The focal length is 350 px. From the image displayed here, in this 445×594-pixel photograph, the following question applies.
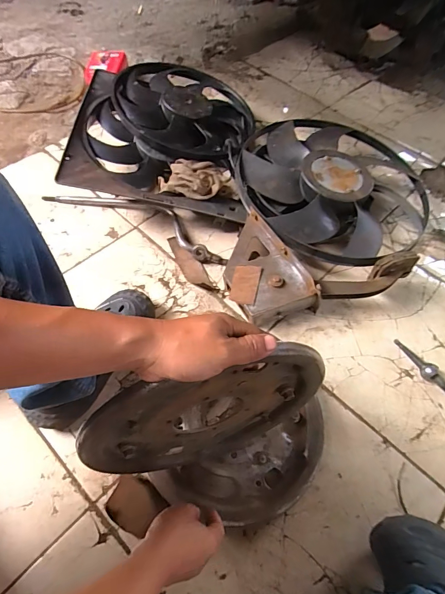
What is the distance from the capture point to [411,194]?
0.874 metres

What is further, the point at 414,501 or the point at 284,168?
the point at 284,168

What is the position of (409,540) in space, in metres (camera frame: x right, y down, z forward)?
(0.240, 0.312, 0.449)

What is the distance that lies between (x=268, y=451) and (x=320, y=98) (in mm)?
1038

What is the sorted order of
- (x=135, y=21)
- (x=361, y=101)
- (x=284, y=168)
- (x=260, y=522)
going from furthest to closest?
1. (x=135, y=21)
2. (x=361, y=101)
3. (x=284, y=168)
4. (x=260, y=522)

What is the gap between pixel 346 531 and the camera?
20.64 inches

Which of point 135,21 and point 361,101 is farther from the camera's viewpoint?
point 135,21

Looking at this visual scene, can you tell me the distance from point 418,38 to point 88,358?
1368mm

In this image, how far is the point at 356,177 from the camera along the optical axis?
2.548 feet

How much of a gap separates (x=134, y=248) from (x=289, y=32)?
38.64 inches

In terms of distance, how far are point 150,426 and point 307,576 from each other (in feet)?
1.098

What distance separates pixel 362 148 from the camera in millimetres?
992

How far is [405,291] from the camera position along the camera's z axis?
741 millimetres

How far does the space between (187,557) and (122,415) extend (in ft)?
0.534

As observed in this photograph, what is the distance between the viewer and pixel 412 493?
549 millimetres

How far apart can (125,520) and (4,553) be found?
168 millimetres

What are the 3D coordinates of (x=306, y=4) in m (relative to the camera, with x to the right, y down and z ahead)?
(0.303, -1.059, 1.264)

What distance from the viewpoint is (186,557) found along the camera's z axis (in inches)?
13.94

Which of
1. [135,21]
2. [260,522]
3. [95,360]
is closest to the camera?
[95,360]

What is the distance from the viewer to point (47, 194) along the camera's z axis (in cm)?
84.3

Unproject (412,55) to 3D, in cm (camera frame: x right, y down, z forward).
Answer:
(61.0, -77.7, 112.3)

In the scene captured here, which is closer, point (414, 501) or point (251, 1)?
point (414, 501)

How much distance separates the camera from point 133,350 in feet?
0.908
